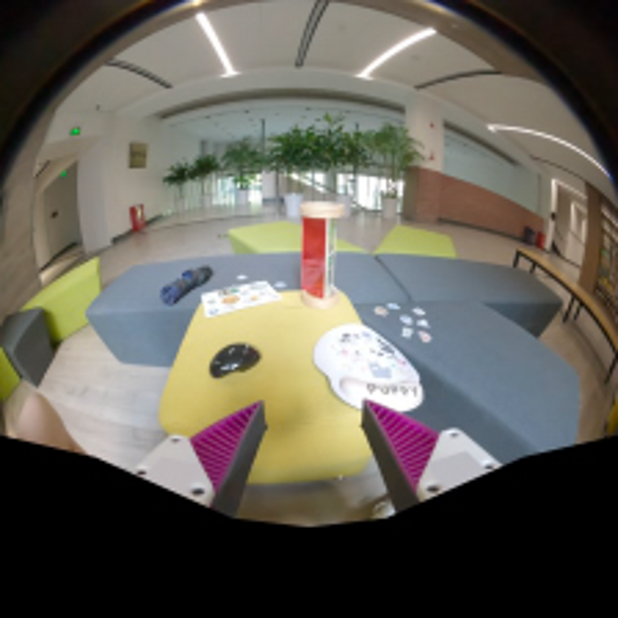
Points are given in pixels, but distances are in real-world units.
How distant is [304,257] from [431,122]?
506.2 centimetres

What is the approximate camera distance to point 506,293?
83.1cm

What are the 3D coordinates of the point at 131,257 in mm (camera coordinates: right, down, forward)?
(-2457, -697, 2590)

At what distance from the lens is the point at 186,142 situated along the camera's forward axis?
5321mm

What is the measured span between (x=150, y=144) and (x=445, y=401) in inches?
272.46

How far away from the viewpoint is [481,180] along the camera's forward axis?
5.019 metres

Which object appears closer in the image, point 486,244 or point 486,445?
point 486,445

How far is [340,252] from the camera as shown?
114.2 cm

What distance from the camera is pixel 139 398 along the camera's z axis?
78.4 centimetres

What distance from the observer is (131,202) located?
12.643 ft

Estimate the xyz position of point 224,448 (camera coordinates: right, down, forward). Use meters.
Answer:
(-0.040, 0.066, 0.095)

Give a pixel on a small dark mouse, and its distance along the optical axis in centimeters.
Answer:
(238,360), 42.5 centimeters

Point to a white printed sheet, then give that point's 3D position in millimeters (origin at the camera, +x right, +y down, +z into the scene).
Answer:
(244, 299), at (-179, -25, 647)

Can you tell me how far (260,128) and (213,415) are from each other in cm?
727.0

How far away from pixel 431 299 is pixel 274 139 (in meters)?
3.872

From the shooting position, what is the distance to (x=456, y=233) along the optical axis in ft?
12.015

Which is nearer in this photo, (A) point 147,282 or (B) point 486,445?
(B) point 486,445

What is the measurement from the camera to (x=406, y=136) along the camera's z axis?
3264 millimetres

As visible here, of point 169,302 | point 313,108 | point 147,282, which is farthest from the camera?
point 313,108
